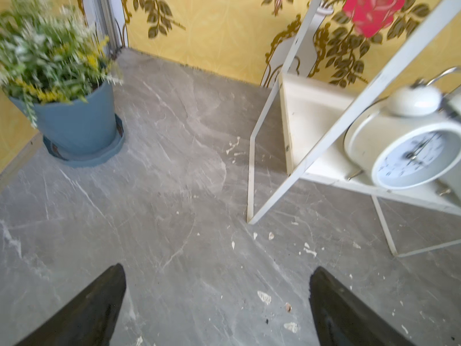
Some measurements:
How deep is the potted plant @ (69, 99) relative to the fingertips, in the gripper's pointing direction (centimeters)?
~20.7 centimeters
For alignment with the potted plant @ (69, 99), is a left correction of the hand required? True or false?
true
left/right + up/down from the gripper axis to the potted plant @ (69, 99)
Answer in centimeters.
left 19.2 centimeters and up 4.8 centimeters
